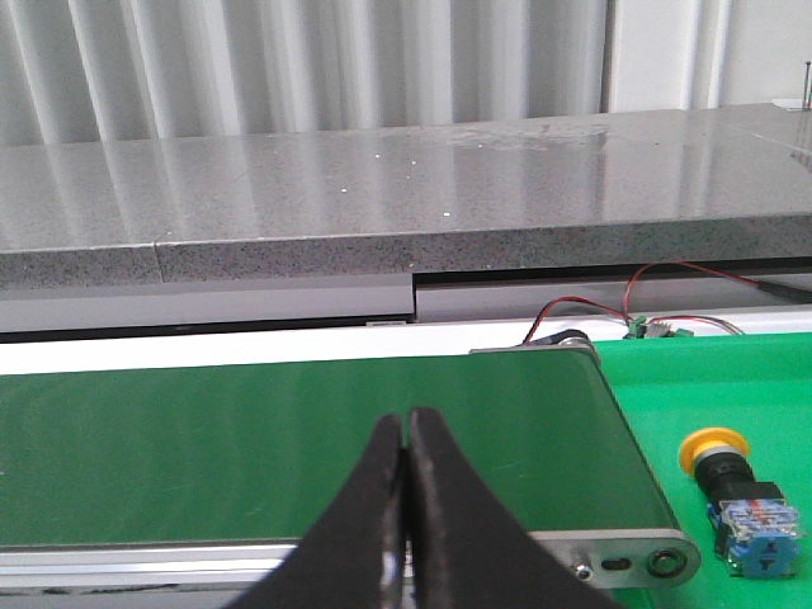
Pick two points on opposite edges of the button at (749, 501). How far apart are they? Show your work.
Real size ≈ 3.8 cm
Edge pixels: (708, 518), (780, 489)
Size in the image = √((780 − 708)² + (518 − 489)²) = 78 px
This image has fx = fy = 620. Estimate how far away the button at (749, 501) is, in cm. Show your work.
Depth = focal length × real size / size in the image = 620 × 3.8 / 78 = 30.2 cm
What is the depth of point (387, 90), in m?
0.985
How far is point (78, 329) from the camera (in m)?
0.603
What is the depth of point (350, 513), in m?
0.079
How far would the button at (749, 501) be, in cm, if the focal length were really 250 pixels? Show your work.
Depth = focal length × real size / size in the image = 250 × 3.8 / 78 = 12.2 cm
